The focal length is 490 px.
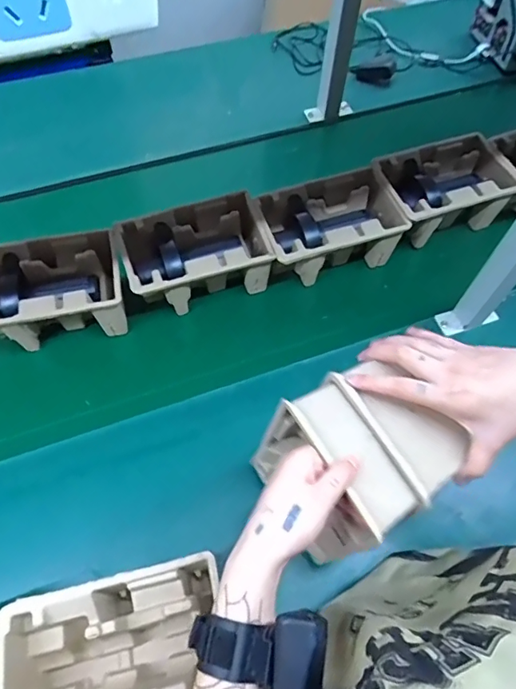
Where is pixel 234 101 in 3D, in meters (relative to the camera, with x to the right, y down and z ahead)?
(-0.052, -0.534, 1.071)

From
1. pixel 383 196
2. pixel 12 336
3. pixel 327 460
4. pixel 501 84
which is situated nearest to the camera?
pixel 327 460

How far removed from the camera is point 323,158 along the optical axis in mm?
1102

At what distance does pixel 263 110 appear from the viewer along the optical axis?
104.9 cm

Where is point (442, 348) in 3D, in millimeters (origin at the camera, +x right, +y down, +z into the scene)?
(170, 4, 449)

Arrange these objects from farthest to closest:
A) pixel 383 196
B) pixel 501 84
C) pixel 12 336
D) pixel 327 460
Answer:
pixel 501 84, pixel 383 196, pixel 12 336, pixel 327 460

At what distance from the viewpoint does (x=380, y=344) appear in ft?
1.541

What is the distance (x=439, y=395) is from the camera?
1.385 feet

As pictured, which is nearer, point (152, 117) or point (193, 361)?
point (193, 361)

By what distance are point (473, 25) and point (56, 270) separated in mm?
1076

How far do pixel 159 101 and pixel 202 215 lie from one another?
52.5 centimetres

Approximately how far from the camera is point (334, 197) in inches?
32.98

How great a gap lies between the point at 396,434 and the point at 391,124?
35.43 inches

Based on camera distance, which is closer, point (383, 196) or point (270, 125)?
point (383, 196)

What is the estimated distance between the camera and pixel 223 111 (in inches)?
42.45

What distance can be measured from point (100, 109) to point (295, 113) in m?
0.465

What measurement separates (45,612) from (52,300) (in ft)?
1.277

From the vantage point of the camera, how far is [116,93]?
113.6 centimetres

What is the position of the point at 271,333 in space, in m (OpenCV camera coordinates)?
(0.023, -0.019, 0.843)

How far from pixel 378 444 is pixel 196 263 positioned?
1.347 feet

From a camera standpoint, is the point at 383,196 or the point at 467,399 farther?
the point at 383,196

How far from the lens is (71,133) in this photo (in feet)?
3.716

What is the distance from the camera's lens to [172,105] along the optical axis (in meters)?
1.120
